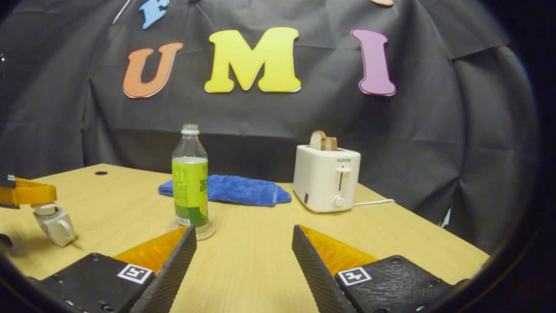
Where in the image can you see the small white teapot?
(56, 224)

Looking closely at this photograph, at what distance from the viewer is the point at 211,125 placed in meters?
0.66

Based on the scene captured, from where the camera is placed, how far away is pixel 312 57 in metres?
0.61

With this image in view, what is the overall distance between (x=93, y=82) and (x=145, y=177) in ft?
2.81

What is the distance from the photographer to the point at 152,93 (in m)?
0.67

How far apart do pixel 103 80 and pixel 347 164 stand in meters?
1.27

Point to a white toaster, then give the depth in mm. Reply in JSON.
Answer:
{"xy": [326, 178], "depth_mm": 429}

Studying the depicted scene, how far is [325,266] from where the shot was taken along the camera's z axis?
9.0 centimetres

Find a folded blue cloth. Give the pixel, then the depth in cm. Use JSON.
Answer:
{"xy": [228, 189], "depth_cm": 49.0}

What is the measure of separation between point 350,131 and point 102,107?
1.20 meters

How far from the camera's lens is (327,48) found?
0.60 meters

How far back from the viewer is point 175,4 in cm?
63.4

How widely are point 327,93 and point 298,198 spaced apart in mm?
398

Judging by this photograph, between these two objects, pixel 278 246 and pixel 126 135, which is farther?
pixel 126 135

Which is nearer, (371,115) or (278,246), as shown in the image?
(278,246)

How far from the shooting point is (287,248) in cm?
29.7

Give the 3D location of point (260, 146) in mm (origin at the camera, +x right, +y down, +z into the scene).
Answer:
(-61, -40, 663)

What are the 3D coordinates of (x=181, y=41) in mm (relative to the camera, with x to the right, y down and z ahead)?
(-423, -595, 653)

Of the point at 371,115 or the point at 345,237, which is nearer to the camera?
the point at 345,237

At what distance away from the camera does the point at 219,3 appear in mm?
623
